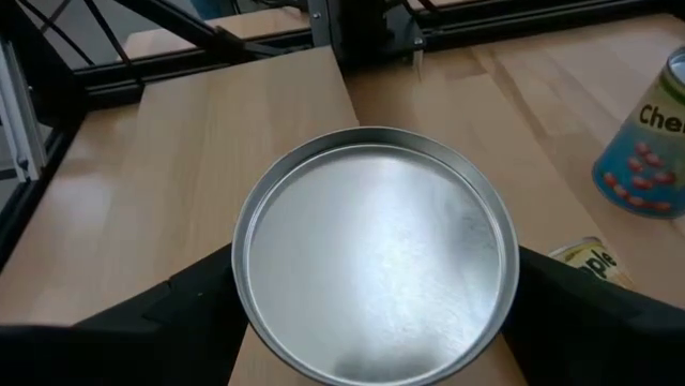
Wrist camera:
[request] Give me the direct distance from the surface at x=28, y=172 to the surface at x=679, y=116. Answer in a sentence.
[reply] Measured point to point, the surface at x=28, y=172 and the surface at x=679, y=116 are 21.0 inches apart.
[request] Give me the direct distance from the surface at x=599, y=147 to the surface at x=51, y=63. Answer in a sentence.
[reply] Measured point to point, the surface at x=599, y=147 and the surface at x=51, y=63 are 21.6 inches apart.
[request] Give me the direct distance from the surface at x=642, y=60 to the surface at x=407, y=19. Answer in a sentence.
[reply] Measured point to point, the surface at x=642, y=60 and the surface at x=407, y=19 are 9.9 inches apart.
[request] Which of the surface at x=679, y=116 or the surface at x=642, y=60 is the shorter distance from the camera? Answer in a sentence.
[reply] Depth-wise, of the surface at x=679, y=116 and the surface at x=642, y=60, the nearer is the surface at x=679, y=116.
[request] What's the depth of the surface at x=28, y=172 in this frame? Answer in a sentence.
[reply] Seen from the camera, the surface at x=28, y=172 lies at a depth of 13.6 inches.
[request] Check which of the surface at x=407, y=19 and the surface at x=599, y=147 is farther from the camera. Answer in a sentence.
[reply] Ranking the surface at x=407, y=19 and the surface at x=599, y=147 by depth, the farther comes out as the surface at x=407, y=19.
